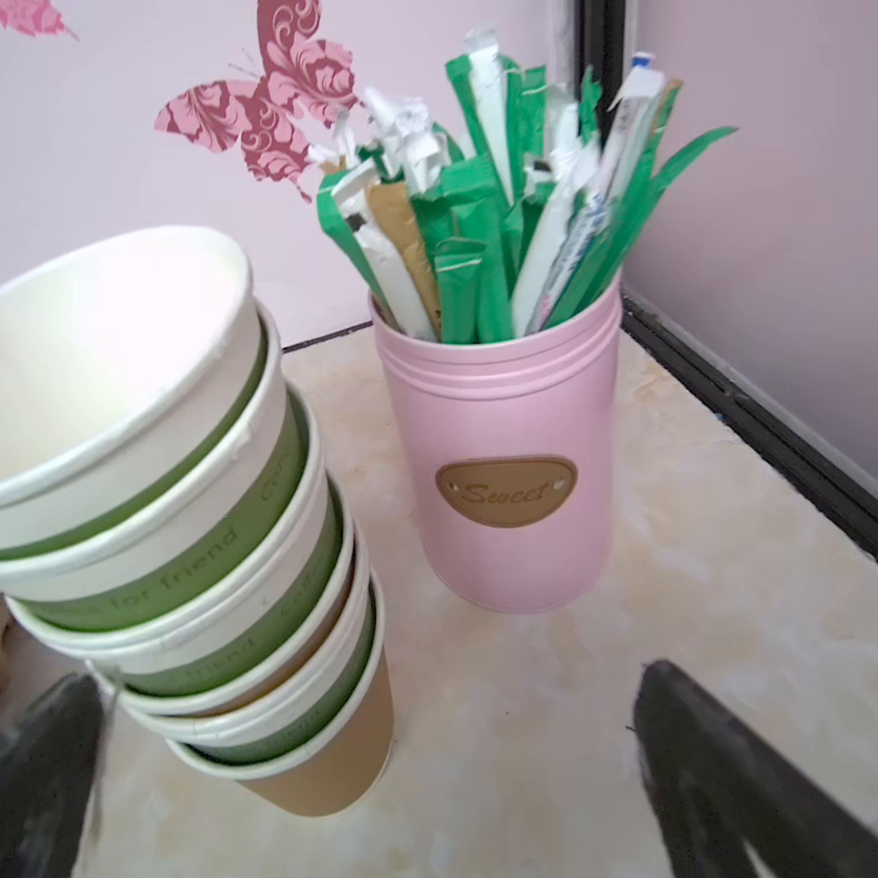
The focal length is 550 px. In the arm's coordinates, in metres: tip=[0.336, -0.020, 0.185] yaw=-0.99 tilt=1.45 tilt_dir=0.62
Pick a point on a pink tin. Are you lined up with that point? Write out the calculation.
Pink tin: pixel (505, 459)
Spot straight below the gripper: below the image
Error right in the image ≈ 0.042 m
Error up in the image ≈ 0.115 m
Image right, in the arm's axes = (cos(yaw), sin(yaw)) = (cos(-0.99), sin(-0.99)) = (0.549, -0.836)
Image up, in the arm's axes = (-sin(yaw), cos(yaw)) = (0.836, 0.549)
Move = error right × image right + error up × image up = 0.042 × (0.549, -0.836) + 0.115 × (0.836, 0.549) = (0.119, 0.028) m
New position = tip + move = (0.336, -0.020) + (0.119, 0.028) = (0.455, 0.008) m
Distance to move = √(0.119² + 0.028²) = 0.122 m
Lined up (within 0.02 m)? 0.122 ≥ 0.02, so no
